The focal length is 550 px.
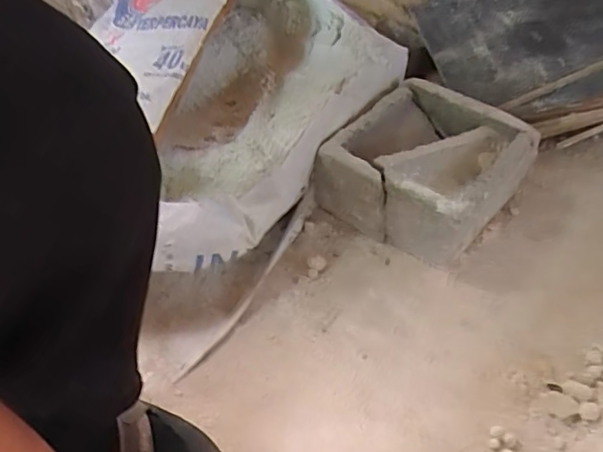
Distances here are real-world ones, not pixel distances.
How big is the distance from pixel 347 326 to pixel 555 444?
0.751 ft

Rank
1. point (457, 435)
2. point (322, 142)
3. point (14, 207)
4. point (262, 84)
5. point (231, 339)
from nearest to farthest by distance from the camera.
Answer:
1. point (14, 207)
2. point (457, 435)
3. point (231, 339)
4. point (322, 142)
5. point (262, 84)

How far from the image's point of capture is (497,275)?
2.083 feet

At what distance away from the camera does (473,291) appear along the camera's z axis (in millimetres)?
624

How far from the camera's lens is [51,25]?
0.708 feet

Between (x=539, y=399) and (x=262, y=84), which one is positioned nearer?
(x=539, y=399)

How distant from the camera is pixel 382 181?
619mm

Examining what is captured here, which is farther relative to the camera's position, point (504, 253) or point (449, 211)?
point (504, 253)

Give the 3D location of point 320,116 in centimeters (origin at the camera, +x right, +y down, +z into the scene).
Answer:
(2.2, -13.0, 65.2)

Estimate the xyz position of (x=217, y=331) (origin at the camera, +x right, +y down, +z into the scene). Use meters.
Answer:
(-0.094, 0.117, 0.613)

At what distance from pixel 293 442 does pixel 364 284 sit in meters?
0.191

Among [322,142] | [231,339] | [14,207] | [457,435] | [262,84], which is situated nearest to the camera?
[14,207]

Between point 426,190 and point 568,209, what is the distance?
211mm

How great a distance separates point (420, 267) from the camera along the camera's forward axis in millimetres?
640

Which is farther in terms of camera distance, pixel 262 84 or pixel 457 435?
pixel 262 84

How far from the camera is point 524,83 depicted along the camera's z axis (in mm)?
724

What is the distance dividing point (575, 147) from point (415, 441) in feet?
1.558

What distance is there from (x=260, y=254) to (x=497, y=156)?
0.308m

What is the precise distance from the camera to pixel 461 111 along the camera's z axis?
0.715 m

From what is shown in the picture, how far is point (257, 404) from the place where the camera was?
1.854 ft

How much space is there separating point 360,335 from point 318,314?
5.3 centimetres

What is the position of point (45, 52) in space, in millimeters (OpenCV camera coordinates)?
(-103, -70, 221)

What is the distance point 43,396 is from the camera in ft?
1.005
